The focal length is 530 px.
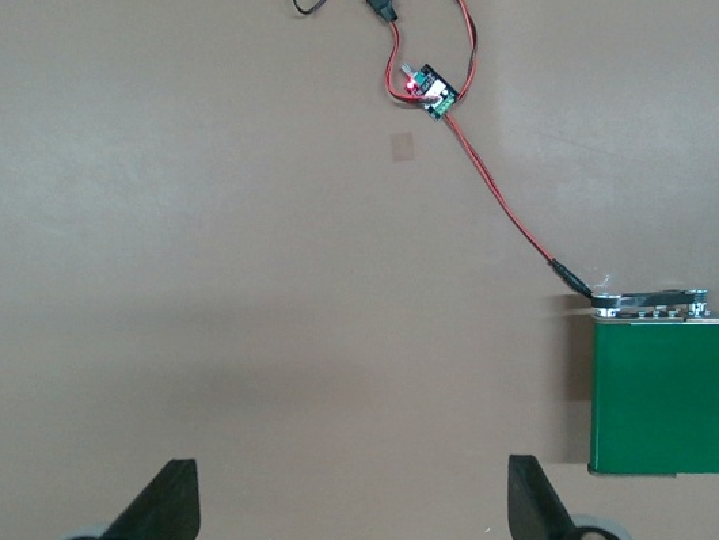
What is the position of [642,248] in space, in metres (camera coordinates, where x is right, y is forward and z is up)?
(0.301, 0.541, 0.022)

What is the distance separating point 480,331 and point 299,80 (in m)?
0.331

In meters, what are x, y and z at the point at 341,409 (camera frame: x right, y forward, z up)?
(-0.020, 0.588, -0.155)

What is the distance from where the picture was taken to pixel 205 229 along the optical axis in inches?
22.99

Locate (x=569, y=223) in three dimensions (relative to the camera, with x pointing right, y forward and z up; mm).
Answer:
(223, 546, 50)

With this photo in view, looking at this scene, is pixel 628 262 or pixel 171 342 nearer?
pixel 628 262

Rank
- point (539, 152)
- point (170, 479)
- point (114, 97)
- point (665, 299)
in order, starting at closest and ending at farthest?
point (170, 479) → point (665, 299) → point (539, 152) → point (114, 97)

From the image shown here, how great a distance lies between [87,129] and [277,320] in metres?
0.293

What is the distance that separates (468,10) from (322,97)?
176 millimetres

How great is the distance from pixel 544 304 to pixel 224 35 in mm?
446

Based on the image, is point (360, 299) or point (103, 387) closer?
point (360, 299)

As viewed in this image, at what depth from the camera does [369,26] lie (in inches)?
21.57

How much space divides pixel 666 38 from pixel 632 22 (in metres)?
0.039

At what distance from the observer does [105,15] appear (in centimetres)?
57.2

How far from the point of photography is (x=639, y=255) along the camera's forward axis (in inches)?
21.33

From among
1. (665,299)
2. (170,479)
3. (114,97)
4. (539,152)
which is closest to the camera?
(170,479)

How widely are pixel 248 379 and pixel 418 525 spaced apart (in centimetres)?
25.4

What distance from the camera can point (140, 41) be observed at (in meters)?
0.571

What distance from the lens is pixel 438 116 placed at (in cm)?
54.4

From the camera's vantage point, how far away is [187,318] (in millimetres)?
595

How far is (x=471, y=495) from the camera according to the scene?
583 millimetres

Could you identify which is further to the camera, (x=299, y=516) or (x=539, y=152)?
(x=299, y=516)

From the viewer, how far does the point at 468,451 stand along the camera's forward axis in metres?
0.578
